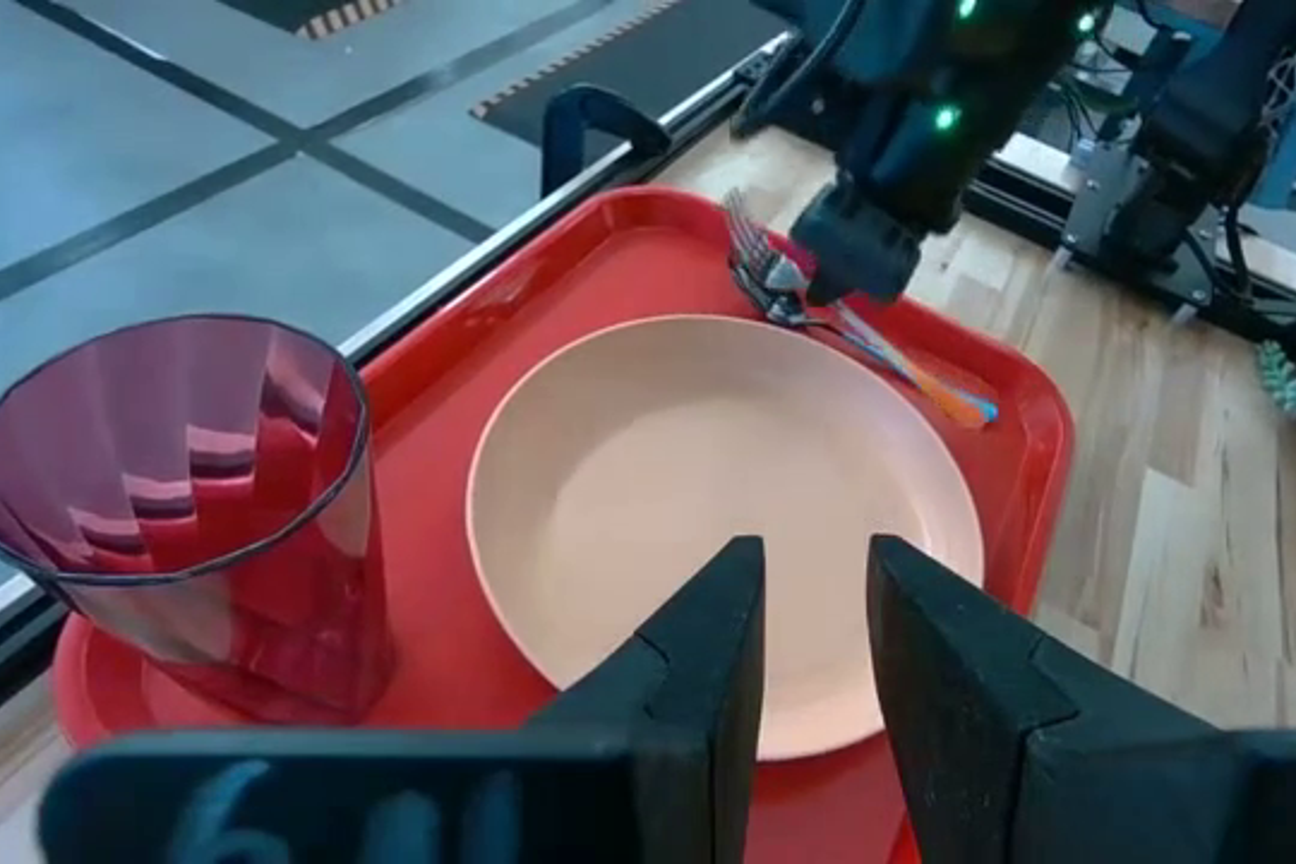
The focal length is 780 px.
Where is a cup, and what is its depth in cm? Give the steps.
Location: (181, 481)
Edge pixels: (187, 317), (187, 685)
Size in pixels = 685 − 317 = 368 px
Physical size ≈ 10.9 cm
Distance from the camera = focal length × physical size / size in pixels = 780 × 10.9 / 368 = 23.1 cm
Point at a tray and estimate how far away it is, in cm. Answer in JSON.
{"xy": [622, 265], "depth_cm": 53.1}
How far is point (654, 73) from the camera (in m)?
2.522
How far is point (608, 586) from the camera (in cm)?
37.1
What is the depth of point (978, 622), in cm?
7.8
